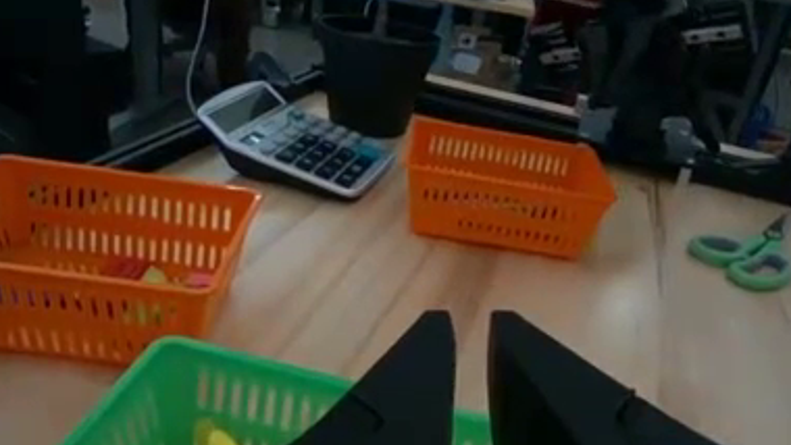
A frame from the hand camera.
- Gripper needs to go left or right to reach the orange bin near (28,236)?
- left
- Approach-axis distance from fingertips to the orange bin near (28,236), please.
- 26.5 cm
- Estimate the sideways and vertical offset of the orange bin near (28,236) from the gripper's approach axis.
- left: 23.7 cm, down: 7.8 cm
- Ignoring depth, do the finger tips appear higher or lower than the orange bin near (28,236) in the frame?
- lower
